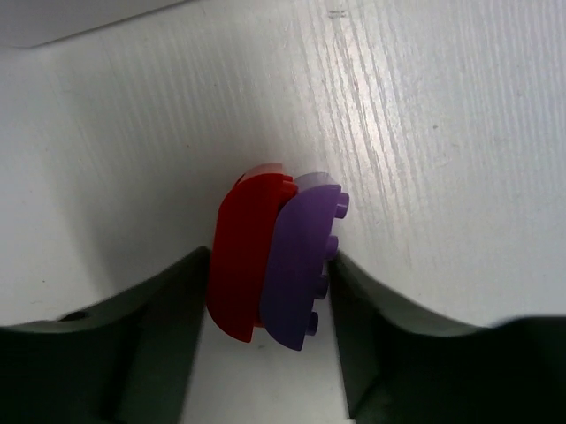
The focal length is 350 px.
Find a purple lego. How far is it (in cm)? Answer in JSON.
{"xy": [303, 243], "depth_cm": 11.7}
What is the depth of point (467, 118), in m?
0.14
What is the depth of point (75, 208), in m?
0.15
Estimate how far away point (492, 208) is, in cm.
14.7
